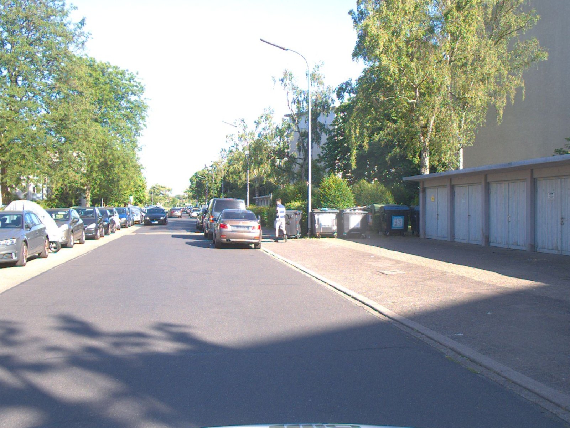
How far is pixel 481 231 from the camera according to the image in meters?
21.4

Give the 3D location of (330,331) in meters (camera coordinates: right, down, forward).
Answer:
(0.59, 1.46, 7.50)

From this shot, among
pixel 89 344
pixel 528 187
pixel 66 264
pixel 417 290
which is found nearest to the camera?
pixel 89 344

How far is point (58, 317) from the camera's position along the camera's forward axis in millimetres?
8159

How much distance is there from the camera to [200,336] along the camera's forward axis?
7076mm

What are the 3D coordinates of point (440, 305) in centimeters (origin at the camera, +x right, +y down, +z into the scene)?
(253, 142, 939)

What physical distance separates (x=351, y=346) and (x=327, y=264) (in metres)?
9.67

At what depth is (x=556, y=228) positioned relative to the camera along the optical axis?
57.6 feet

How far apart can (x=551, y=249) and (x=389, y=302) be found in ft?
33.6

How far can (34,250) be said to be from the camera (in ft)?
52.7

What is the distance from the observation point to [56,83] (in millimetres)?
42085

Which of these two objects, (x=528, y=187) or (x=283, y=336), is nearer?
(x=283, y=336)

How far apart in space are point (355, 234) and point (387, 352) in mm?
20488

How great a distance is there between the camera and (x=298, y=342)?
6.84m

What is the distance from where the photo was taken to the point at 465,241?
76.2 ft

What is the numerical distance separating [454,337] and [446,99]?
29.7m

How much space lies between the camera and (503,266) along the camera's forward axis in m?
14.9

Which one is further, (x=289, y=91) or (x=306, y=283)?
(x=289, y=91)

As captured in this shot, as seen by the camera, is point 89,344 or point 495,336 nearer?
point 89,344

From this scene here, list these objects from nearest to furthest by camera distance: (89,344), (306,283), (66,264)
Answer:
(89,344) → (306,283) → (66,264)

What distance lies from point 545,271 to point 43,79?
4089 cm

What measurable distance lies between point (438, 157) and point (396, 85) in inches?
175

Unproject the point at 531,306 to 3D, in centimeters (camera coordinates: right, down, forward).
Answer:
(378, 136, 883)
